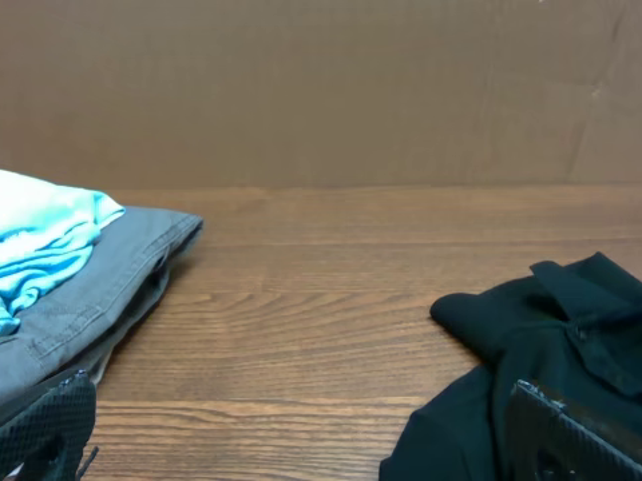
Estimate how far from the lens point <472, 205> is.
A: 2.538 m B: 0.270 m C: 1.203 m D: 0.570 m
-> D
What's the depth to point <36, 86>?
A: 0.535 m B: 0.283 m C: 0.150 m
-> A
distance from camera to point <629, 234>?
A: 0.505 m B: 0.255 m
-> A
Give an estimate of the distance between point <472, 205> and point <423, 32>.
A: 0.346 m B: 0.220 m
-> B
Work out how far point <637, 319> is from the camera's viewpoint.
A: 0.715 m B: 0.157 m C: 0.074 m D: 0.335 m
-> D
